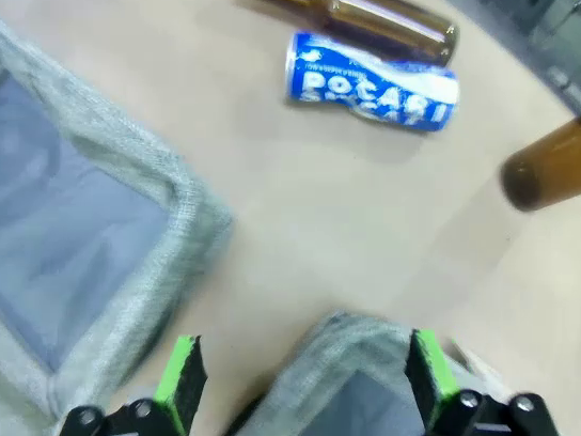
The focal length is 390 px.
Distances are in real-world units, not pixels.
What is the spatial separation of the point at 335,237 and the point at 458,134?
14.3cm

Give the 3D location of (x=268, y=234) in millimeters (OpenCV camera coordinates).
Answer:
(-16, 12, 275)

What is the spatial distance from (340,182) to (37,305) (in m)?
0.25

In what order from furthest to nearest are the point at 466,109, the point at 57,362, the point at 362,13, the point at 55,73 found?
the point at 466,109 → the point at 362,13 → the point at 57,362 → the point at 55,73

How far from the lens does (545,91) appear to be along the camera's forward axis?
0.33 meters

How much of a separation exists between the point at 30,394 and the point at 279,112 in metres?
0.29

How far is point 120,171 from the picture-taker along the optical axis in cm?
25.0

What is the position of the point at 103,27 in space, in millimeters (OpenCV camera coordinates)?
(-171, -175, 293)

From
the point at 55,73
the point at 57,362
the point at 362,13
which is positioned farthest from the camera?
the point at 362,13

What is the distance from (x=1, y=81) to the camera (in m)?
0.27

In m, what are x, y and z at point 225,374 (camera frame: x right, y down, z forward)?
(-0.046, 0.110, 0.255)

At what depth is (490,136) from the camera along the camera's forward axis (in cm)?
30.6

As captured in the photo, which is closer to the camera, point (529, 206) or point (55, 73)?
point (55, 73)

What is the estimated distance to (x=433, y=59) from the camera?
0.27 metres

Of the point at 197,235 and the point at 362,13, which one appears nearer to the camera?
the point at 197,235

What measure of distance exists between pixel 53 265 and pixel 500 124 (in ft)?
1.29

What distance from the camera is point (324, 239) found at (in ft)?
0.91

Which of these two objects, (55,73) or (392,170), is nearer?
(55,73)

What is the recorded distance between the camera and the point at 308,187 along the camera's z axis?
28.3 cm

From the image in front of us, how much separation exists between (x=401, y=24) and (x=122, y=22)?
0.24 m

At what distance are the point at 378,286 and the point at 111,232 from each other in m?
0.20

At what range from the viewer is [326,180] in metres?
0.29

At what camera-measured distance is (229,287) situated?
0.873ft
